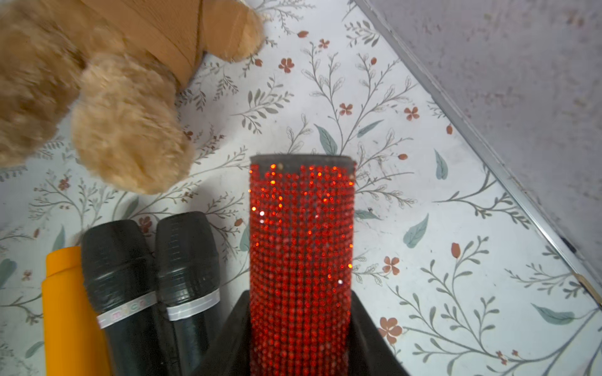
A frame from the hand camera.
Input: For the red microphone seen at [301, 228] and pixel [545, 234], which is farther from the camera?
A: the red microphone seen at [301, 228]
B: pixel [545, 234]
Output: B
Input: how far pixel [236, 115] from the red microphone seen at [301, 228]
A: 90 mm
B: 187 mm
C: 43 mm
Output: B
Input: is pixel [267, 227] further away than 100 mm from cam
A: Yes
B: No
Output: B
